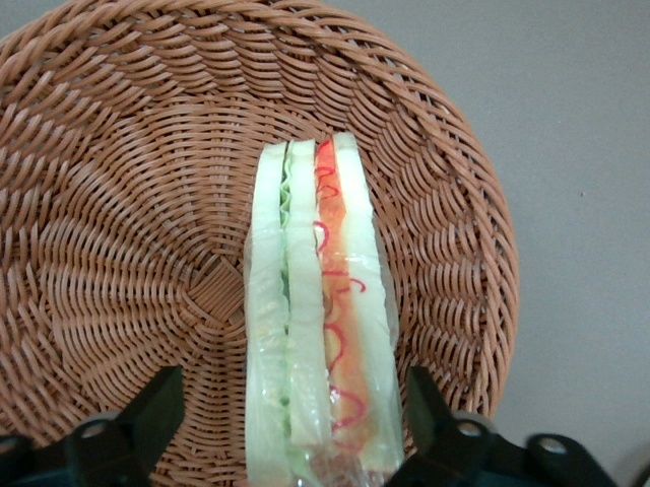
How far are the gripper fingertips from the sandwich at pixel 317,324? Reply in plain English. From the end effector fingertips to the sandwich at pixel 317,324 it is 3.7 cm.
